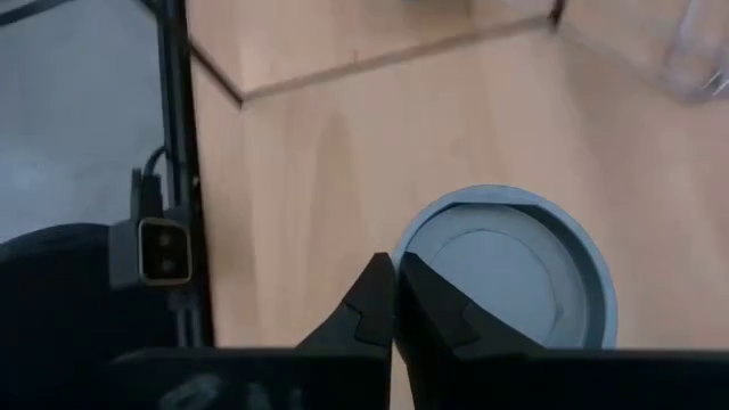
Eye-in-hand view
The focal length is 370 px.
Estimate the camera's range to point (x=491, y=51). Approximately 215 millimetres
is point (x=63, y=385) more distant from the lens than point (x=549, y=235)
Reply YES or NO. YES
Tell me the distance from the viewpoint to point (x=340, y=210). Approximately 219 millimetres
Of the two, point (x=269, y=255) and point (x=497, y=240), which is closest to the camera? Point (x=497, y=240)
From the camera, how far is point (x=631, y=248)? Approximately 220 millimetres
